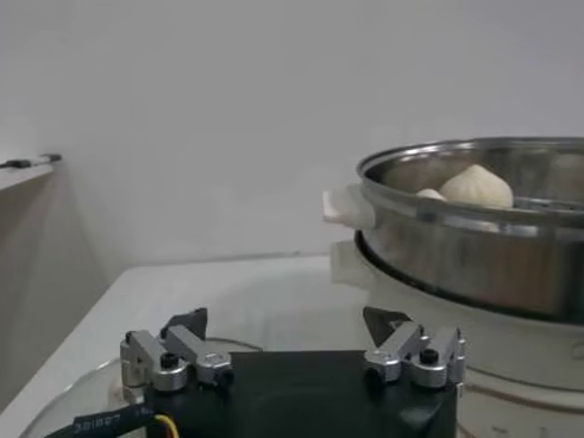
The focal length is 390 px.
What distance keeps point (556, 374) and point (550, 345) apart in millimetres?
25

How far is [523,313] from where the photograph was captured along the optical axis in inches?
10.14

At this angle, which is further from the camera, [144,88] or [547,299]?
[144,88]

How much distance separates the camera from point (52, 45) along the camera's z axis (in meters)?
0.621

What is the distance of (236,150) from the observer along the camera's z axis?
0.671 m

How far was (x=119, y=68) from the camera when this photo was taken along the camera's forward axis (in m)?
0.631

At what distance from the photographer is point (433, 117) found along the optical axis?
0.651m

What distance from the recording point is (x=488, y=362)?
0.285 m

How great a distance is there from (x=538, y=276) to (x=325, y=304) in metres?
0.344

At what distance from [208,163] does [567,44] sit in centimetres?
59.0

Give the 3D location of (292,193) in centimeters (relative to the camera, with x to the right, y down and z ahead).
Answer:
(-0.1, -4.5, 69.2)

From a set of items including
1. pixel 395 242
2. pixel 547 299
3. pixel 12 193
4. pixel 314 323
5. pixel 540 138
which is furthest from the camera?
pixel 12 193

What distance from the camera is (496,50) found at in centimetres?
61.8

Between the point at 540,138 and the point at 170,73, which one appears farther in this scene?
the point at 170,73

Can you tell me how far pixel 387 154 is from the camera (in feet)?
1.455

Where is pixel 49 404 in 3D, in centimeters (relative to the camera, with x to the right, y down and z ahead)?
(-26.0, 19.8, 39.7)

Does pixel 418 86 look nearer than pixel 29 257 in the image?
Yes

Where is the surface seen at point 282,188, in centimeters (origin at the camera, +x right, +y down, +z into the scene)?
(-1.8, -5.3, 69.0)

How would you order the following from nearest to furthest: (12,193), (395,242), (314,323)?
(395,242)
(314,323)
(12,193)

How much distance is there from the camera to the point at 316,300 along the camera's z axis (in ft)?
1.876

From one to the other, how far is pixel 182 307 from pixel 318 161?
1.070 feet

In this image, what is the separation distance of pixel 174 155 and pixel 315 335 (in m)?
0.393

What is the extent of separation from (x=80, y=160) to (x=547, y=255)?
2.300 ft
